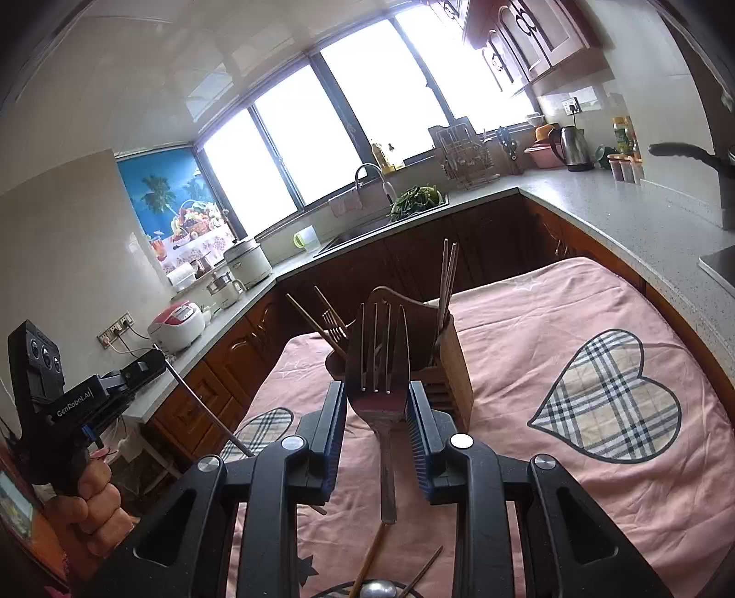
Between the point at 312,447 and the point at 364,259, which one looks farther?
the point at 364,259

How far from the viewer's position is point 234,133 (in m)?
1.875

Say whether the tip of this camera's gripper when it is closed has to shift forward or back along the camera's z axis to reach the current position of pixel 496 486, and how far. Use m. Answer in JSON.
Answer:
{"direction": "back", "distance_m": 0.074}

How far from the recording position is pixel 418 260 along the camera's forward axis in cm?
139.6

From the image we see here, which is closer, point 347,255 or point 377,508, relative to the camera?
point 377,508

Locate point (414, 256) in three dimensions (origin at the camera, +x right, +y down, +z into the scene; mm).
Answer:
(202, -295, 1389)

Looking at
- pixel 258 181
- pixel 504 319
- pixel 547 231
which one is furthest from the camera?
pixel 258 181

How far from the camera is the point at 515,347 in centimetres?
39.6

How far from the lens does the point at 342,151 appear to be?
1.861 metres

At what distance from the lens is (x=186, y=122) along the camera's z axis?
1.511 m

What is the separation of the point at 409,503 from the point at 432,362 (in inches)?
6.48

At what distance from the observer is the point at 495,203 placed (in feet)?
3.743

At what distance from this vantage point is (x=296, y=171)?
6.586ft

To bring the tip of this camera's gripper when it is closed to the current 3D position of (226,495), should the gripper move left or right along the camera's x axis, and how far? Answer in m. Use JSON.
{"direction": "left", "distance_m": 0.041}

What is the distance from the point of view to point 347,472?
337 mm

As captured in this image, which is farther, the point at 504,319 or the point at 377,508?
the point at 504,319

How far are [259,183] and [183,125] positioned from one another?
0.924 metres

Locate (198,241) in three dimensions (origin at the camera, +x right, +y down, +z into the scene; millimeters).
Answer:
(-1404, -593, 1895)

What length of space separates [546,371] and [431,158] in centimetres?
164.4

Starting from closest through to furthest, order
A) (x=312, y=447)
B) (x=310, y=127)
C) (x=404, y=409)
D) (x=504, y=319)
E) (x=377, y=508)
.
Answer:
(x=312, y=447), (x=404, y=409), (x=377, y=508), (x=504, y=319), (x=310, y=127)

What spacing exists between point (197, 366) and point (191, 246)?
50.31 inches

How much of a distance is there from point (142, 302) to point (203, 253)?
2.582 feet

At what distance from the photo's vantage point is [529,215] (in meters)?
1.064

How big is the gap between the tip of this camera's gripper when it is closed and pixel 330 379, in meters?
0.434

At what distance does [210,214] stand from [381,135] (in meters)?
1.575

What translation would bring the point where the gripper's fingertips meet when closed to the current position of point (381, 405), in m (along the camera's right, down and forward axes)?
(0.002, 0.003, -0.010)

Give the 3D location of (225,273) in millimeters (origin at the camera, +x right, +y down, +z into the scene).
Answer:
(-907, -257, 1550)
